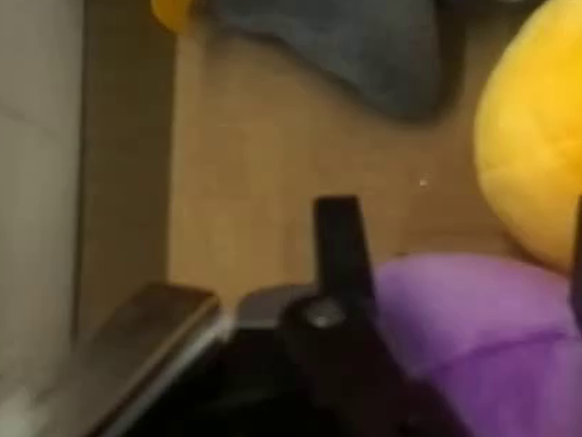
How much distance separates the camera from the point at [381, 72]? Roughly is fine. 22 cm
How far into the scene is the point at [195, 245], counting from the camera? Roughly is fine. 23 cm
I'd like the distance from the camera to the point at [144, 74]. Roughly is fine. 24 cm
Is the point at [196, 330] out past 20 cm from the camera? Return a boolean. false
